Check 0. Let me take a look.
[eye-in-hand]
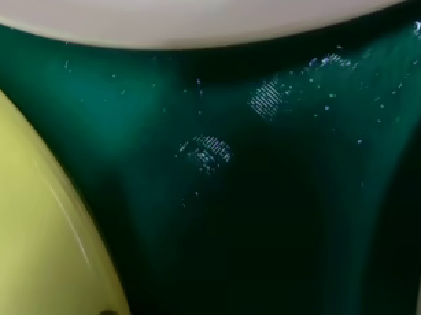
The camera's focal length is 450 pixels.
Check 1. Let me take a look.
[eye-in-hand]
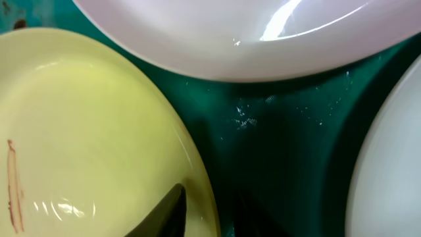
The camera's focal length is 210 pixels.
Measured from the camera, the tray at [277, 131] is 9.2 cm away.
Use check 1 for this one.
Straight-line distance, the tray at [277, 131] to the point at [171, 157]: 5.1 cm.
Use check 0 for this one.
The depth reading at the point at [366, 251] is 9.0 cm.
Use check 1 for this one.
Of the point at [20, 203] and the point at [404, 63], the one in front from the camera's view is the point at [404, 63].
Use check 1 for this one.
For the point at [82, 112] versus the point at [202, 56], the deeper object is the point at [82, 112].
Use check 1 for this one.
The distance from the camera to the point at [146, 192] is 10.8 cm.
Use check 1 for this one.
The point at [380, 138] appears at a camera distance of 7.1 cm.
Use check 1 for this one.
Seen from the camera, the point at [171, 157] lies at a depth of 10.3 cm.
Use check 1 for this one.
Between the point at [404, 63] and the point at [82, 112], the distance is 14.9 cm.
